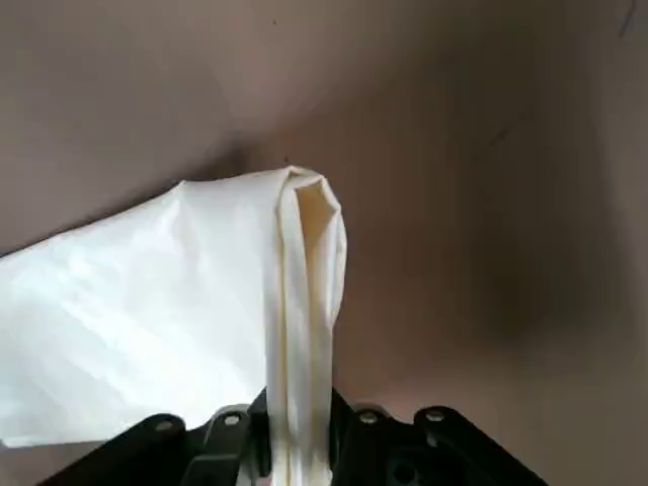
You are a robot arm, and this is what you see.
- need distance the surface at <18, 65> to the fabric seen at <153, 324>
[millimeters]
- 229 mm.
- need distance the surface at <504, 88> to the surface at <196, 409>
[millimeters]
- 391 mm.
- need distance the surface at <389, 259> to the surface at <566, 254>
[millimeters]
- 108 mm.
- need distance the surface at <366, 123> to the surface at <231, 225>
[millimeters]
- 124 mm.
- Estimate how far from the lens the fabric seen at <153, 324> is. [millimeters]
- 365 mm.
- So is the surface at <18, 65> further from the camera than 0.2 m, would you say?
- Yes.
